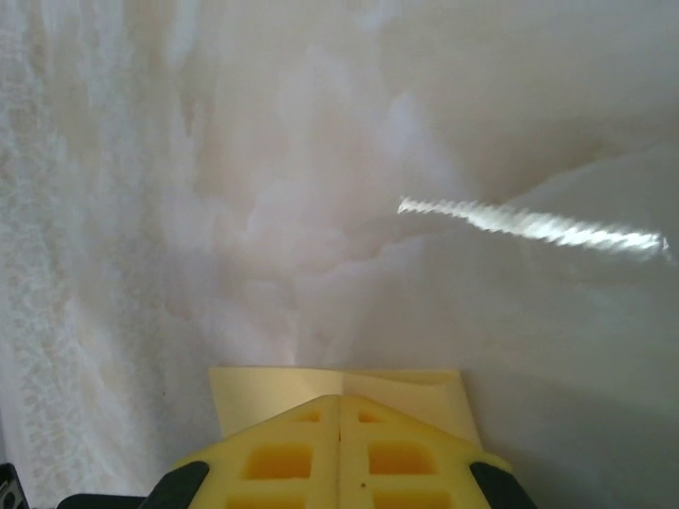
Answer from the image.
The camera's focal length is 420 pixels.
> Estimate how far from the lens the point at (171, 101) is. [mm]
~130 mm
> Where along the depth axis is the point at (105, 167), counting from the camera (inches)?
~6.8 in
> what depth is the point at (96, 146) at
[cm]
~17.6 cm
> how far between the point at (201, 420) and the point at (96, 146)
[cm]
~12.2 cm
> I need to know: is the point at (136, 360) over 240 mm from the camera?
no
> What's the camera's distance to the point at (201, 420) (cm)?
~14.5 cm
